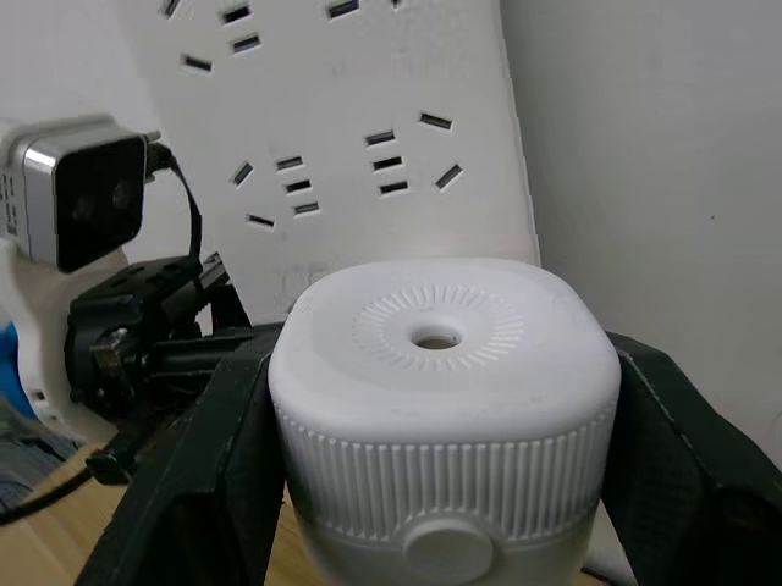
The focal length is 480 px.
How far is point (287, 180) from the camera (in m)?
0.120
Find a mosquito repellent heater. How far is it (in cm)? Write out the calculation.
Location: (440, 404)
Opposite edges: (279, 422), (612, 422)
Apparent span = 612 - 279 = 333 px
Real span ≈ 4.9 cm
Depth = focal length × real span / apparent span = 480 × 4.9 / 333 = 7.1 cm
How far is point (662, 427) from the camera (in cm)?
6.6
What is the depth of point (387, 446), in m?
0.063
